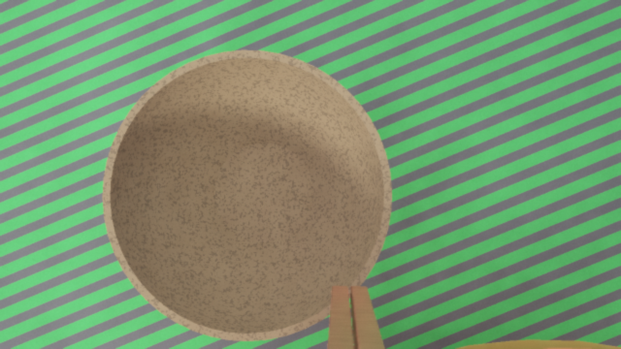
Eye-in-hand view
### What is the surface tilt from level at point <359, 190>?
60°.

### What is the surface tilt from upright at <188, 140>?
37°.

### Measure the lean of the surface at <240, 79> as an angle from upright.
21°.

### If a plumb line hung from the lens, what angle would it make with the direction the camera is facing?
3°.

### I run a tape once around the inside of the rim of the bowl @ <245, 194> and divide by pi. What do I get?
96 mm.

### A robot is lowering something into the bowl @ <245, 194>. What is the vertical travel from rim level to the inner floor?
46 mm.

